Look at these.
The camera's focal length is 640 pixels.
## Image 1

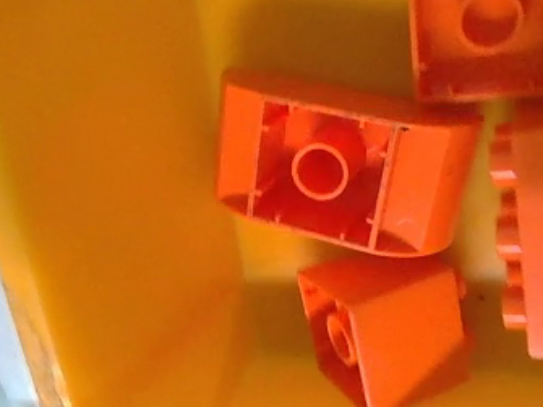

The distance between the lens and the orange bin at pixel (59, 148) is 12.2 centimeters.
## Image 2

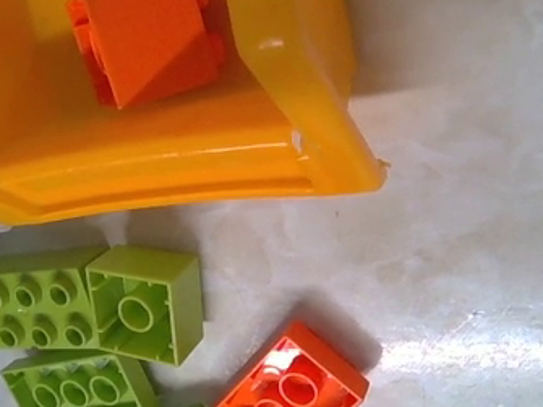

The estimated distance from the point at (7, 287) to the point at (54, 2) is 10.1 centimeters.
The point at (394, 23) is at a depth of 16.6 centimeters.
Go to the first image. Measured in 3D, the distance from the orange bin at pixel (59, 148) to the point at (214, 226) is 5.8 centimeters.
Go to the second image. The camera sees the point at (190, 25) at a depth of 17.0 centimeters.
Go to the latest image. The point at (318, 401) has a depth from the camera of 21.0 centimeters.
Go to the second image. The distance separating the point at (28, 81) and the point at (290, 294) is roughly 10.5 centimeters.
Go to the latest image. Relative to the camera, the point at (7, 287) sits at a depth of 22.6 centimeters.
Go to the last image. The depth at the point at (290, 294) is 20.6 centimeters.
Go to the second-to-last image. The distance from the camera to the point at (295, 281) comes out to 18.1 centimeters.
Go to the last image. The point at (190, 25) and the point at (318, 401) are 12.5 centimeters apart.
